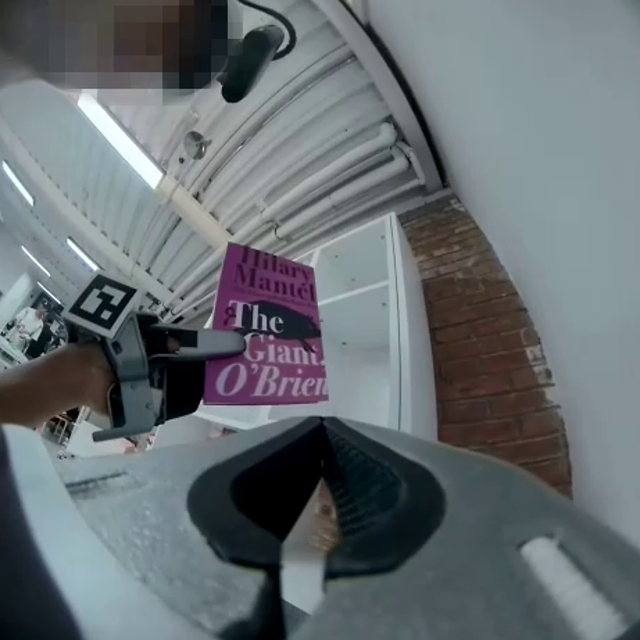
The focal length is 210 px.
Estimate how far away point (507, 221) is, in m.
0.488
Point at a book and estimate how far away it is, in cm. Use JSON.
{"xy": [271, 344], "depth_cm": 27.0}
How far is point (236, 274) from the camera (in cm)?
29.1
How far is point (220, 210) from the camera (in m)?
1.875
